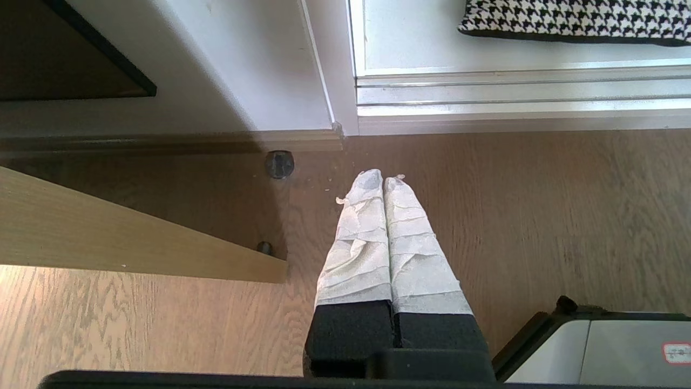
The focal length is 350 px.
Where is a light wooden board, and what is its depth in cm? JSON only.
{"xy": [123, 232], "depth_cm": 23.7}
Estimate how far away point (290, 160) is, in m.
0.754
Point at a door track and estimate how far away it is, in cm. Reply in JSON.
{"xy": [517, 89], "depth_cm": 68.5}
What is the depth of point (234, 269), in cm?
42.7
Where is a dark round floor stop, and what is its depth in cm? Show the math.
Pixel: (279, 164)
Endpoints: (265, 165), (294, 165)
Size in pixels = 294 - 265 = 29 px
Actual size ~ 6.3 cm
Distance from the camera = focal length * actual size / size in pixels = 350 * 6.3 / 29 = 76.0 cm
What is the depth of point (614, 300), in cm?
64.5
